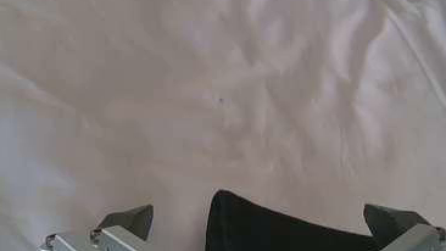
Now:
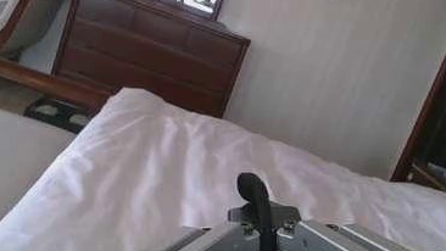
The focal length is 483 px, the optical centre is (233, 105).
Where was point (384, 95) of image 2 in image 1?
out of view
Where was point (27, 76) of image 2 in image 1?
out of view
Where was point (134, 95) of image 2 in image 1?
out of view
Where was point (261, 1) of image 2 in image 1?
out of view
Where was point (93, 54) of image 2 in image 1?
out of view
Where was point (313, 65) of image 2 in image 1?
out of view
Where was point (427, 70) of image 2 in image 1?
out of view
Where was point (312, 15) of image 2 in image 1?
out of view
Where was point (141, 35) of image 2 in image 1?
out of view
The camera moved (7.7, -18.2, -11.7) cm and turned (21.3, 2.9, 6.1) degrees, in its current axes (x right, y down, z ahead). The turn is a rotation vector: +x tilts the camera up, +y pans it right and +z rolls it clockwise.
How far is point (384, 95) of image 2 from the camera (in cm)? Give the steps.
In image 1: out of view, so can't triangulate
Depth ≈ 383.3 cm
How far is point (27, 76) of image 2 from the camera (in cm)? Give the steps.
In image 1: out of view, so can't triangulate
Depth ≈ 163.8 cm
